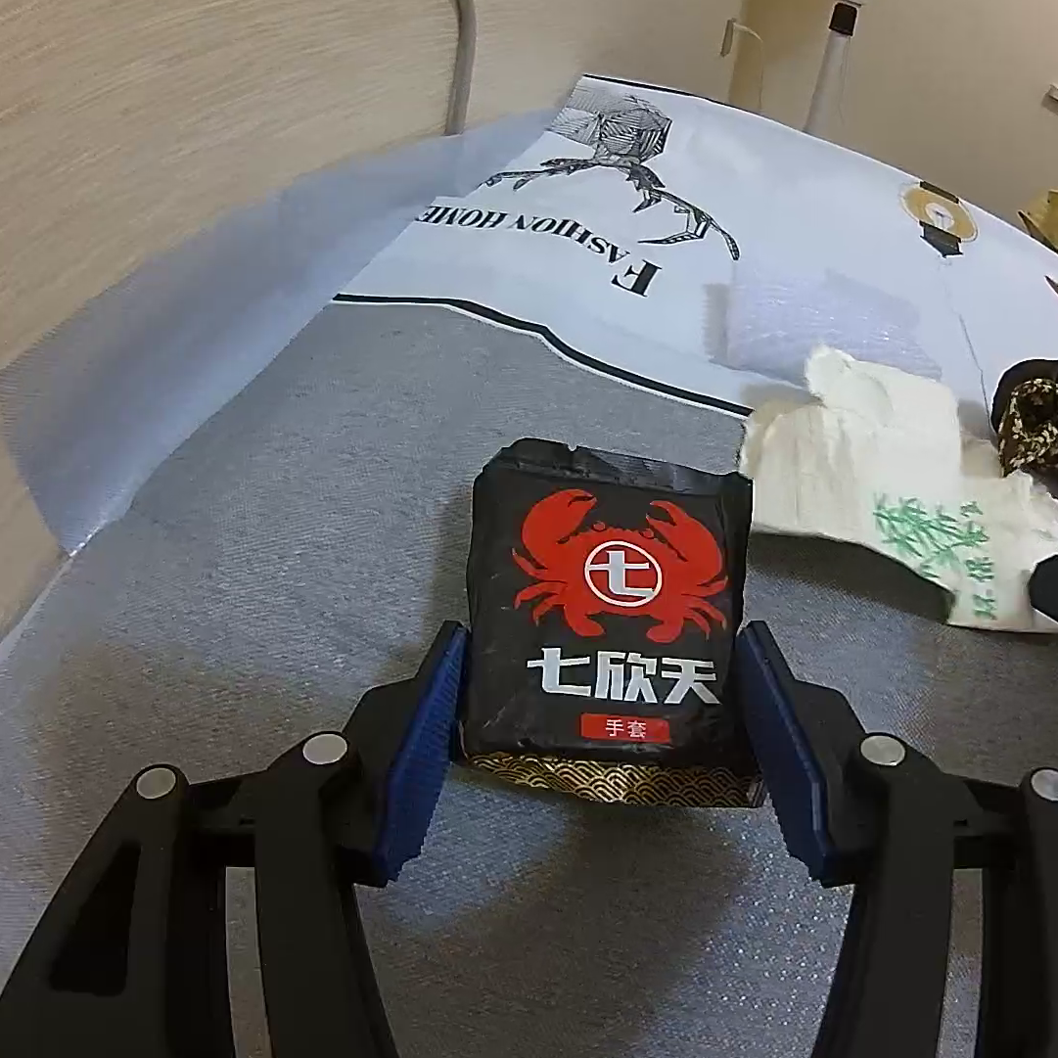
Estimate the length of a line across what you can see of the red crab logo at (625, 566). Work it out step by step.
Physical size ≈ 4.6 cm
Edges: (514, 558), (723, 574)
Apparent size = √((723 - 514)² + (574 - 558)²) = 210 px
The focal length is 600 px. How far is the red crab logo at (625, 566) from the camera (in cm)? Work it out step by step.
Depth = focal length × physical size / apparent size = 600 × 4.6 / 210 = 13.1 cm
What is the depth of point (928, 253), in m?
0.327
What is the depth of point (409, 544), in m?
0.155
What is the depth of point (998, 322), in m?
0.289
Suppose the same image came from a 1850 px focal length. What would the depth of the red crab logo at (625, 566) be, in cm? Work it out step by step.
Depth = focal length × physical size / apparent size = 1850 × 4.6 / 210 = 40.5 cm
